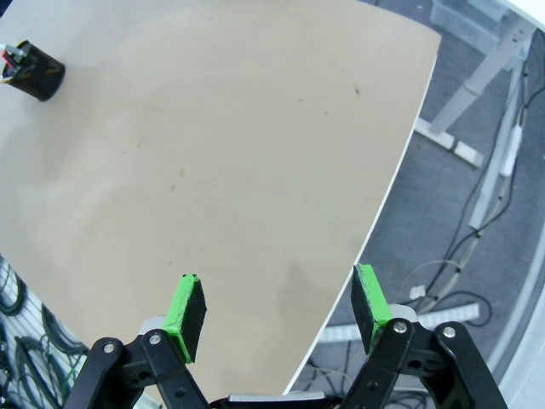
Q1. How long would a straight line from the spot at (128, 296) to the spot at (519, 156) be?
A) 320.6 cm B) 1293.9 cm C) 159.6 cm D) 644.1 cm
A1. C

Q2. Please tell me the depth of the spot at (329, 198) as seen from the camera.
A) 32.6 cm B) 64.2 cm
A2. A

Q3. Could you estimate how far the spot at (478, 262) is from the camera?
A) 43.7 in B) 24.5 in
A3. A

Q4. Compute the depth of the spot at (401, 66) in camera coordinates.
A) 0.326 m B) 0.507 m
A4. A

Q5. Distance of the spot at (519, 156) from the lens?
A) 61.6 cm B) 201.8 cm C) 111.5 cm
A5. C

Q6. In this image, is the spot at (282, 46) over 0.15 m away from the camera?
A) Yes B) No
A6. A

